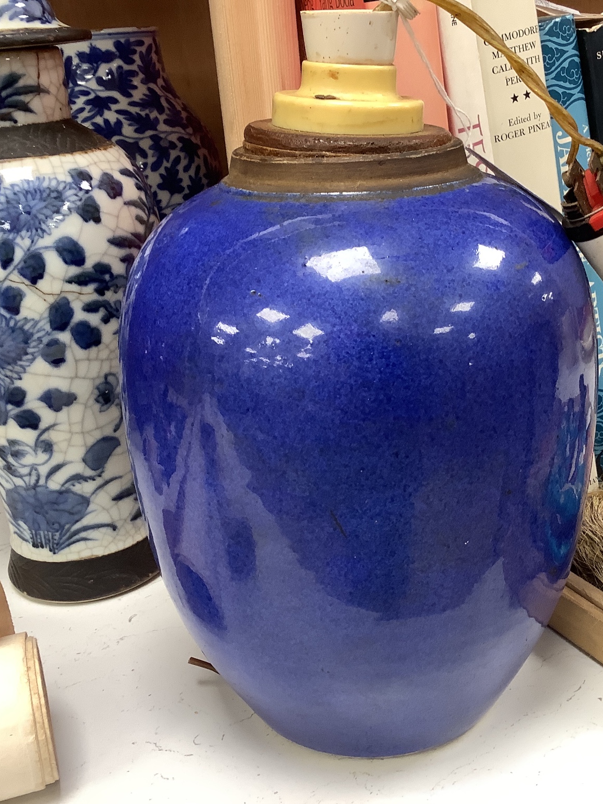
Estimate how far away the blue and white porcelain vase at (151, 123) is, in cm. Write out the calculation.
Edge pixels: (93, 31), (182, 203)
Real size ≈ 18.3 cm
Size in the image = √((182 - 93)² + (203 - 31)²) = 194 px
Focal length ≈ 880 px
Depth = focal length × real size / size in the image = 880 × 18.3 / 194 = 83.0 cm
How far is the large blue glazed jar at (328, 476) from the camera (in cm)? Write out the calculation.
Edge pixels: (356, 137), (356, 756)
Real size ≈ 32.5 cm
Size in the image = 756 - 137 = 619 px
Depth = focal length × real size / size in the image = 880 × 32.5 / 619 = 46.2 cm
